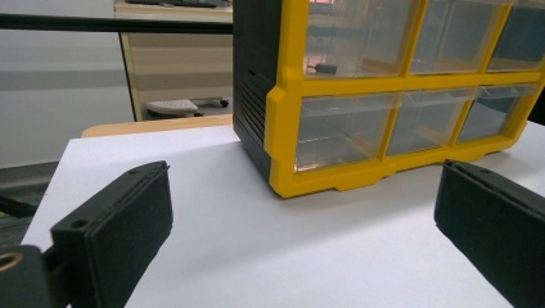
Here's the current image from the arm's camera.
Of pixel (211, 105) and pixel (527, 58), the more remote from the camera is pixel (211, 105).
In this image, the depth of pixel (7, 84) is roughly 108 cm.
Between pixel (43, 173) and pixel (480, 132), the one closer to the camera is pixel (480, 132).
For pixel (522, 45) versus pixel (142, 78), the deeper object is pixel (142, 78).
Pixel (211, 105) lies at a distance from pixel (142, 78) of about 84 cm.
The 3D distance between pixel (43, 173) and pixel (7, 84) comes to 41 cm.
